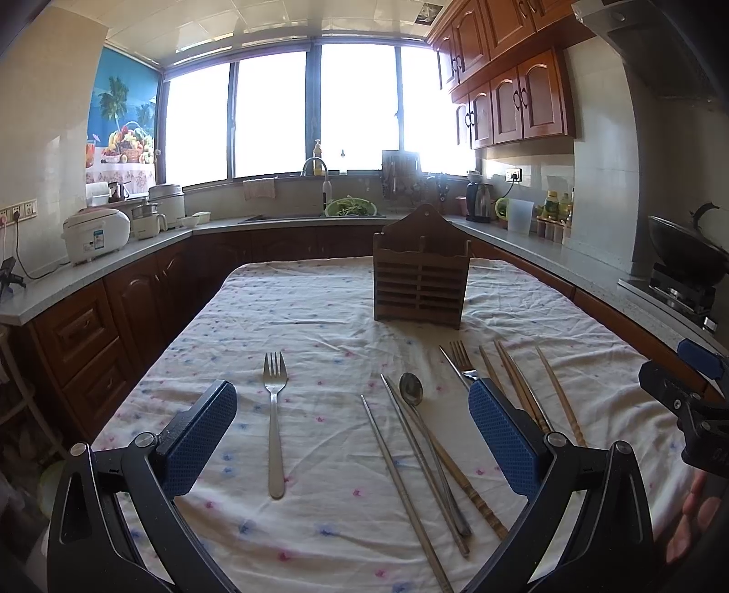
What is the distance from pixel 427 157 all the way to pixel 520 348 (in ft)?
6.489

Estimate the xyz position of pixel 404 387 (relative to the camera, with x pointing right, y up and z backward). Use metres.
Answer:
(0.055, -0.089, -0.271)

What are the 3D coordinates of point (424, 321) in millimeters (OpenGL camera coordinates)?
(120, -36, -446)

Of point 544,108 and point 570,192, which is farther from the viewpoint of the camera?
point 570,192

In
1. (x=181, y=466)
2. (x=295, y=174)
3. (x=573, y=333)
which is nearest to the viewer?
(x=181, y=466)

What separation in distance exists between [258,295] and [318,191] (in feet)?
4.741

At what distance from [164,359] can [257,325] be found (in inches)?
6.34

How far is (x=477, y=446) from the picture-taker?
0.212 metres

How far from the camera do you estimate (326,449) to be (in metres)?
0.220

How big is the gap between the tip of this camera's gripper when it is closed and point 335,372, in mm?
203

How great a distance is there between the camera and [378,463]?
206 millimetres

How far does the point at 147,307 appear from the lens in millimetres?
985

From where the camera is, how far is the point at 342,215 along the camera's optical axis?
143.5 centimetres

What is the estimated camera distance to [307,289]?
0.588 meters

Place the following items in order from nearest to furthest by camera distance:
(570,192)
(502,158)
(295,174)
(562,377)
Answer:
(562,377), (570,192), (502,158), (295,174)

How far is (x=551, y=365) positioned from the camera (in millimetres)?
308

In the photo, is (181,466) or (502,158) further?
(502,158)

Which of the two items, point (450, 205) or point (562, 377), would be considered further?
point (450, 205)

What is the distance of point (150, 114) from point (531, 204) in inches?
106.22

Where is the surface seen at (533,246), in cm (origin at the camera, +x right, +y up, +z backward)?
(63.9, 18.4, -82.1)

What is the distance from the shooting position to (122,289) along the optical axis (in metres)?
0.815

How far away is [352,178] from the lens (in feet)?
5.913

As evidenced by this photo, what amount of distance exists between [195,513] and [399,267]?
0.395m

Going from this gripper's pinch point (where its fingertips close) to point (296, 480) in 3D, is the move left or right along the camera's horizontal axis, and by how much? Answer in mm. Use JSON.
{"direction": "left", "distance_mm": 43}

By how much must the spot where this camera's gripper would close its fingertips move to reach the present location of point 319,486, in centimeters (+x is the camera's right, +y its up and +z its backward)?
(-2.4, -11.0, -5.3)

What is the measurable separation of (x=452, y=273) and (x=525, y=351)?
161mm

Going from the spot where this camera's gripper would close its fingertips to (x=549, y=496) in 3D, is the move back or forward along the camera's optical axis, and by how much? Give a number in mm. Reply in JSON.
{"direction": "back", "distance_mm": 91}
